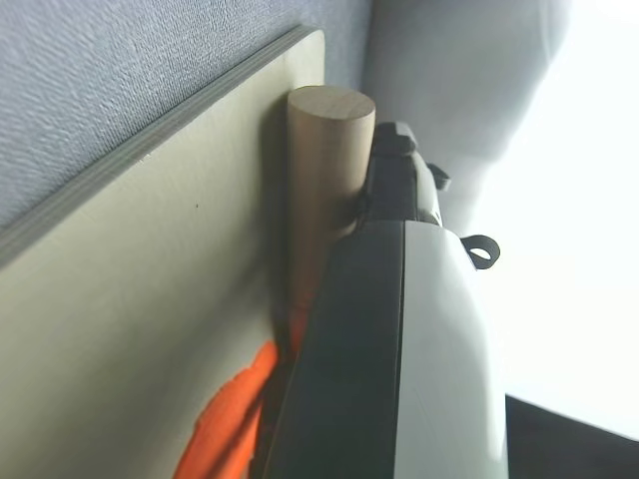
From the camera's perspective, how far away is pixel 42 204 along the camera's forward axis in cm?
4.8

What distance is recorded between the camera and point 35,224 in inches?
1.84
